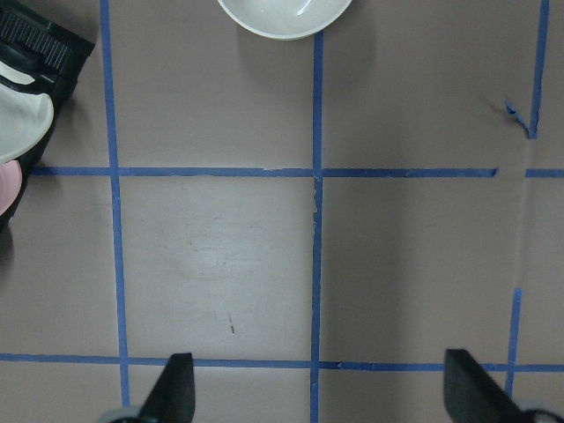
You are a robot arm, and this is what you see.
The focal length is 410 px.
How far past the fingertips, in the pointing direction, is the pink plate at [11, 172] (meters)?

0.297 meters.

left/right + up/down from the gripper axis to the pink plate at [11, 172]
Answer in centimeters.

Shift 31.6 centimeters to the left and 6.9 centimeters up.

